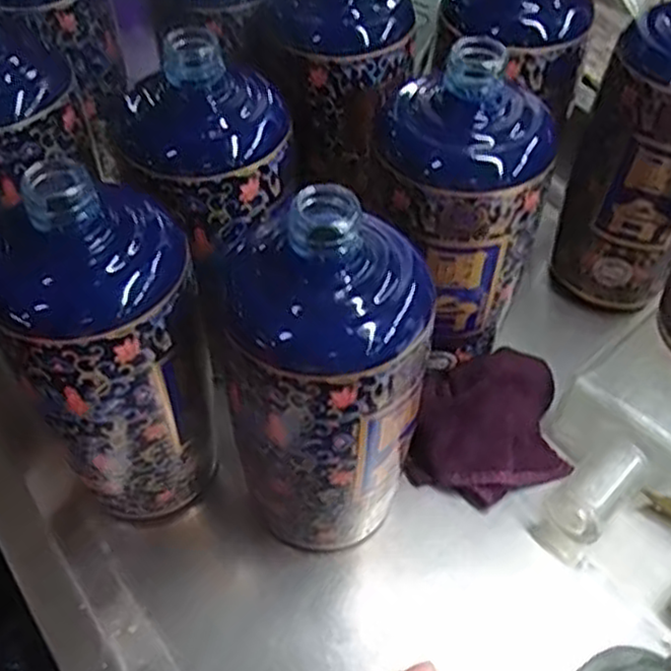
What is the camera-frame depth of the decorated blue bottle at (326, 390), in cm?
31.8
